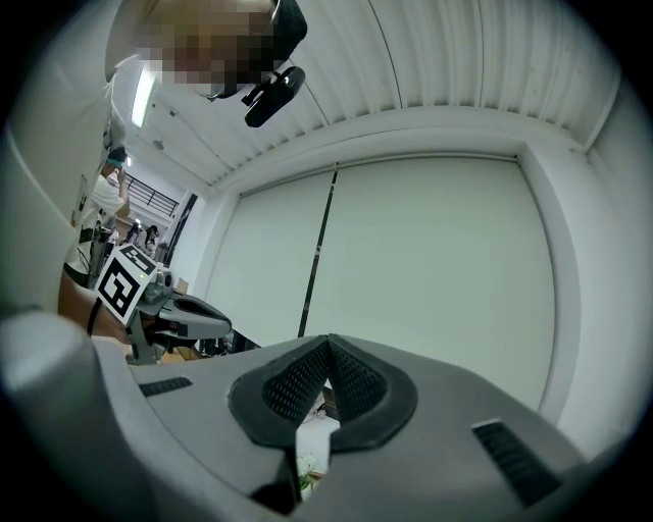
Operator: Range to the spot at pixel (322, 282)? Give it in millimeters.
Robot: Roughly 1134 mm.
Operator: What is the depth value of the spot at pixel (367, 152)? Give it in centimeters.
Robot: 123.2 cm, roughly.
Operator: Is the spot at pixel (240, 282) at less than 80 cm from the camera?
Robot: no
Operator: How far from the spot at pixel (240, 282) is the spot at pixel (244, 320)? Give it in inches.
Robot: Roughly 16.6 in.
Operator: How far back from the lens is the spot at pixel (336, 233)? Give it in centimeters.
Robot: Somewhere near 121.6 cm.
